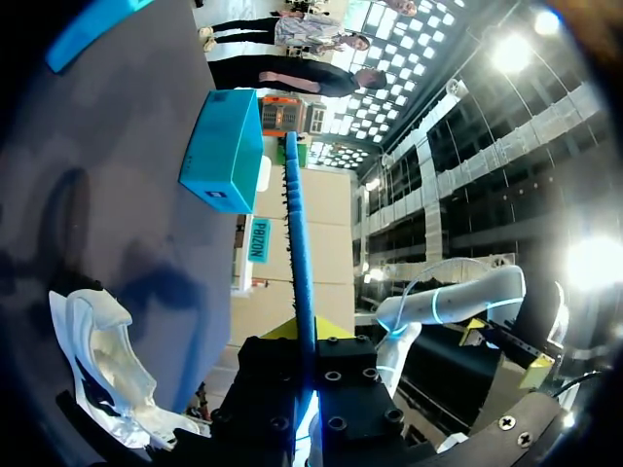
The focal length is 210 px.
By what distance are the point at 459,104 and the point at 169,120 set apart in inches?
235.42

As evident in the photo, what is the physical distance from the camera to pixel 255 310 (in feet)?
7.099

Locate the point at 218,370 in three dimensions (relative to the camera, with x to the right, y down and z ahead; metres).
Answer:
(-1.098, 1.587, 1.929)

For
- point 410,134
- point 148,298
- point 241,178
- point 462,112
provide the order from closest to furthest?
point 148,298
point 241,178
point 462,112
point 410,134

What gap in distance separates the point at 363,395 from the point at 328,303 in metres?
2.383

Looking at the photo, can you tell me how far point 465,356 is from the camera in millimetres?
2930

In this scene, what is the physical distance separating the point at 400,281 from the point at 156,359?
615.8cm

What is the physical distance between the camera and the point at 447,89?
11.348ft

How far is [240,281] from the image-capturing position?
173.4 centimetres

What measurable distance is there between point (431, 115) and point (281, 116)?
4334mm

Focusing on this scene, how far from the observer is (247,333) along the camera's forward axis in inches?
81.27

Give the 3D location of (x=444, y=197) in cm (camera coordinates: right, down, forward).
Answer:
(326.5, -100.5, 415.6)

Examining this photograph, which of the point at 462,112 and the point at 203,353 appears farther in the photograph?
the point at 462,112

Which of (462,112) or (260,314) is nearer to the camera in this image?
(260,314)

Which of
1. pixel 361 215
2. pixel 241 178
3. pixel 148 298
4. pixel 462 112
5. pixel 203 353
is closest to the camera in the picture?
pixel 148 298

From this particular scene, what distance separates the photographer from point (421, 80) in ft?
13.222

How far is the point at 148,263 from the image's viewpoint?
0.316 metres

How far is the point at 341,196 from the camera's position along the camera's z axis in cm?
279.7

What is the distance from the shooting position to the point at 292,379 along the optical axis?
0.071 meters

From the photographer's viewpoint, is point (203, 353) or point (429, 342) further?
point (429, 342)

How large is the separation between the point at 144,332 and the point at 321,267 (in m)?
2.244

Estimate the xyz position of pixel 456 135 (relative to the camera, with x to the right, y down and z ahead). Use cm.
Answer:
(363.4, -255.4, 367.8)

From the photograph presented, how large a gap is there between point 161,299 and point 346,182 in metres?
2.806
